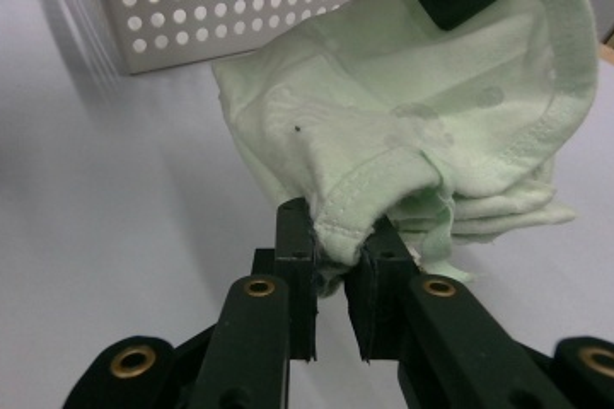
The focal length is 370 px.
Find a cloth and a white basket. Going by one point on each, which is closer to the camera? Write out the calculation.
Cloth: pixel (401, 120), depth ≈ 12.6 cm
White basket: pixel (171, 31), depth ≈ 25.2 cm
Compare the depths: 12.6 < 25.2
Answer: cloth
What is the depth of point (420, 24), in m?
0.128
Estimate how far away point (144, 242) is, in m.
0.181
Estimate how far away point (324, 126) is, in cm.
11.3
